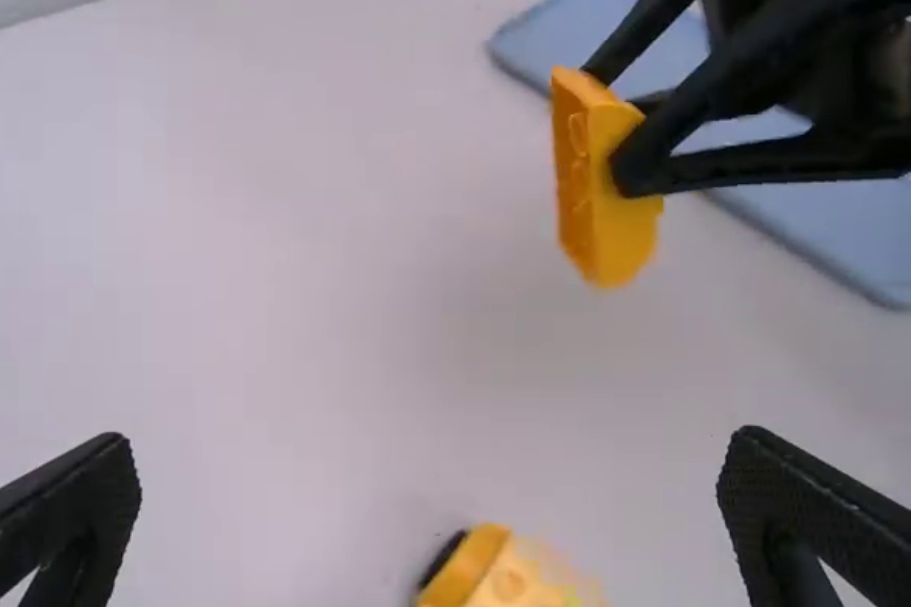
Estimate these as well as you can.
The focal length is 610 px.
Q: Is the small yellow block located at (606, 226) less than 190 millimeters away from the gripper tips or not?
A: Yes
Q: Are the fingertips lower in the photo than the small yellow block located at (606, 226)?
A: Yes
